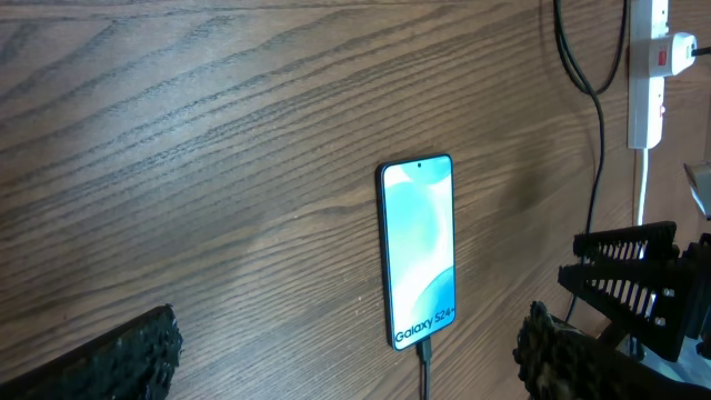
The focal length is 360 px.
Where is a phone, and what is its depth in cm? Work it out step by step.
Pixel: (413, 181)
Opposite edges: (414, 159), (418, 341)
Size in pixels = √((418 − 414)² + (341 − 159)²) = 182 px
Actual size ≈ 15.5 cm
Depth = focal length × actual size ÷ size in pixels = 360 × 15.5 ÷ 182 = 30.7 cm
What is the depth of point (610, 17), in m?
0.45
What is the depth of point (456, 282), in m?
0.34
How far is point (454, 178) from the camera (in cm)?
32.2
